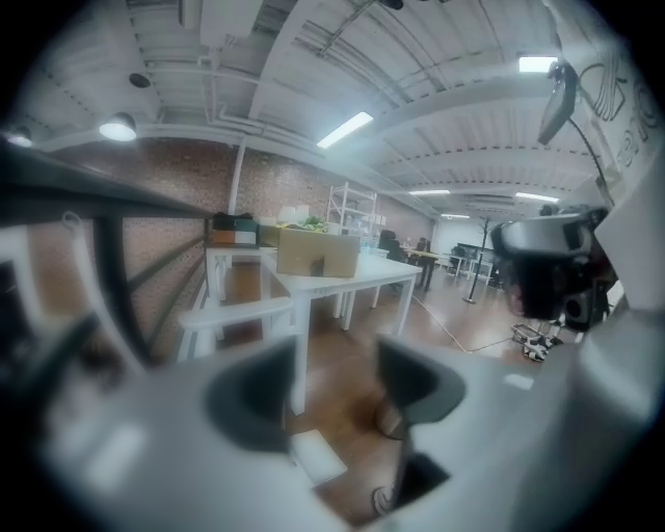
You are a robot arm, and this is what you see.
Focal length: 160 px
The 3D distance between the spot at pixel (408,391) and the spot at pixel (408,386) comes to 0.3 cm.
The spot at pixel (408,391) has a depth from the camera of 6.2 cm.
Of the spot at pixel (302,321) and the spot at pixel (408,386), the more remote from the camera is the spot at pixel (302,321).
